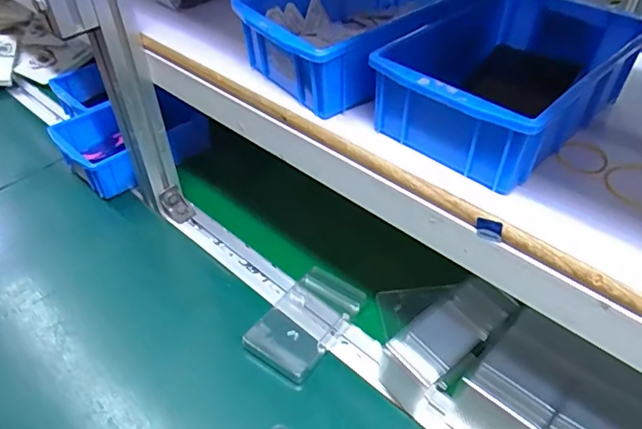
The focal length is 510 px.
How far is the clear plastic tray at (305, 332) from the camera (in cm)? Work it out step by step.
Edge pixels: (338, 277), (267, 365)
Real size ~ 12.2 cm
Size in the image = sqrt((338 - 267)**2 + (365 - 277)**2) = 113 px
Distance from the camera = focal length * real size / size in the image = 510 * 12.2 / 113 = 55.1 cm
